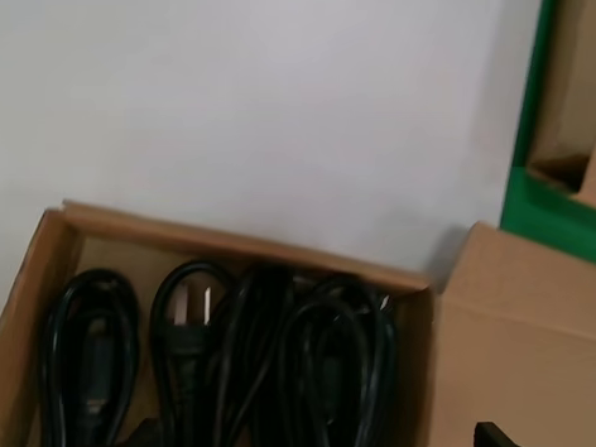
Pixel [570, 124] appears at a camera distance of 34.6 cm.
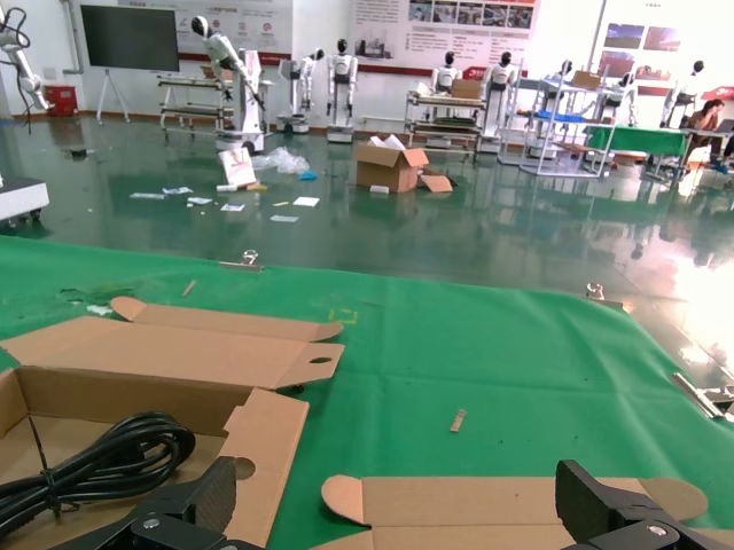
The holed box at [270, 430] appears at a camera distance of 34.8 cm.
